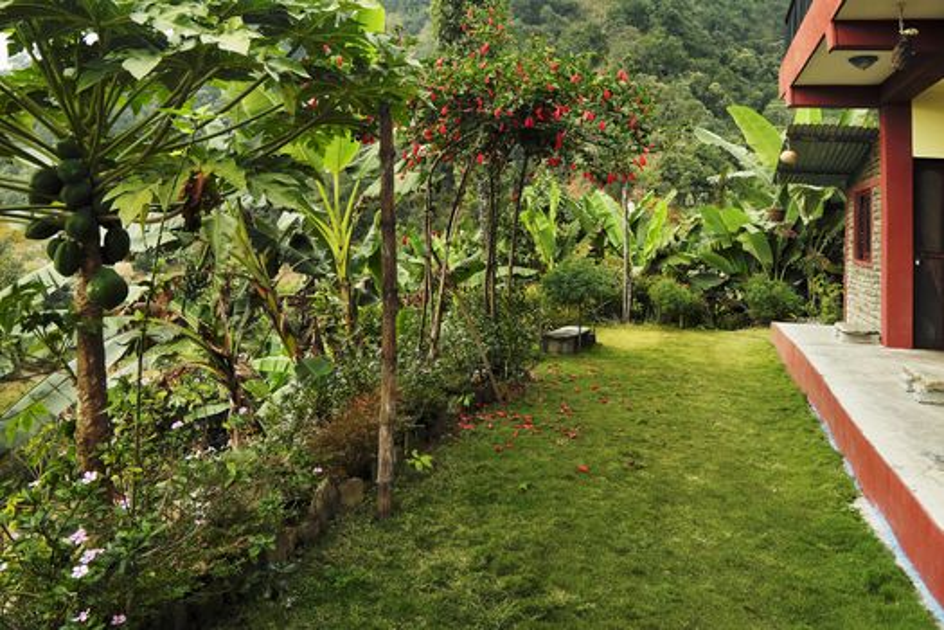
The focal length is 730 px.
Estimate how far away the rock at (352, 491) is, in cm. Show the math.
Edges: (352, 477), (352, 507)
True size ≈ 18.7 cm
Size in the image = 507 − 477 = 30 px
Depth = focal length × true size ÷ size in the image = 730 × 18.7 ÷ 30 = 455.0 cm
